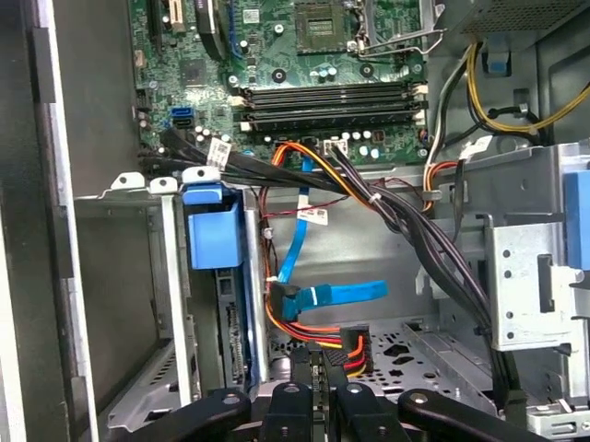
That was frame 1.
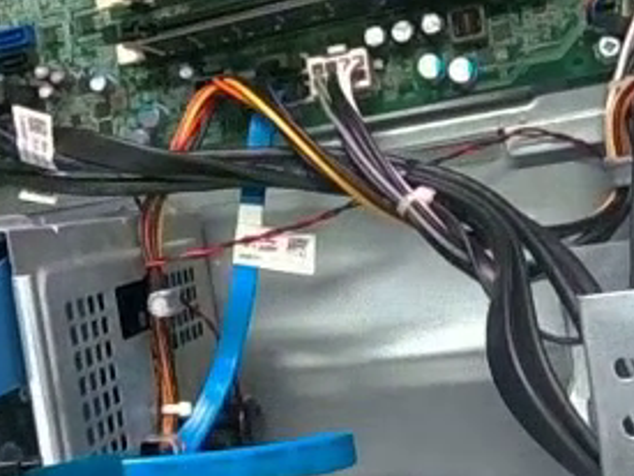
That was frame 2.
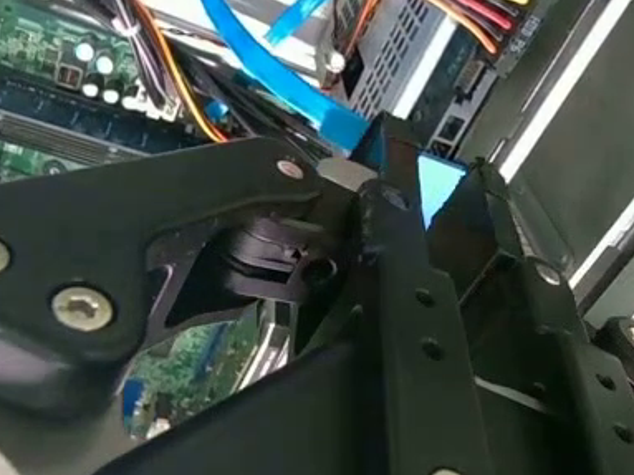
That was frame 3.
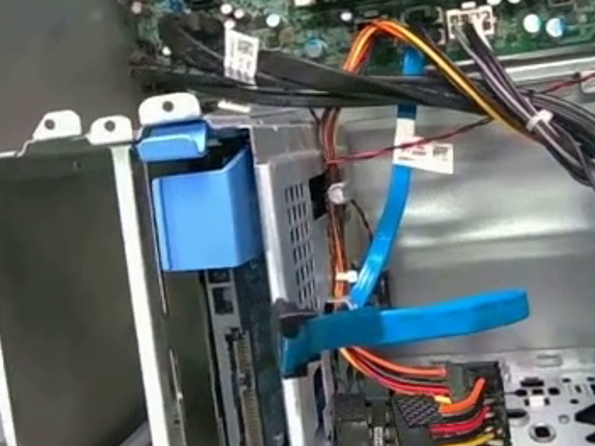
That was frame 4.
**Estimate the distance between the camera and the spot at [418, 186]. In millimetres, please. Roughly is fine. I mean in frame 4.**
324mm from the camera.

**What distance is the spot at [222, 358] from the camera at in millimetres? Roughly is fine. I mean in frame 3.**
Depth: 385mm.

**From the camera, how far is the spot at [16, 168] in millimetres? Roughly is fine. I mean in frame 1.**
150mm, roughly.

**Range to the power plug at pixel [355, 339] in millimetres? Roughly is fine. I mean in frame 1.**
It's 190mm away.

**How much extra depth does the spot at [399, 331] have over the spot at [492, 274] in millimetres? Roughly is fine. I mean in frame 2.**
90mm farther.

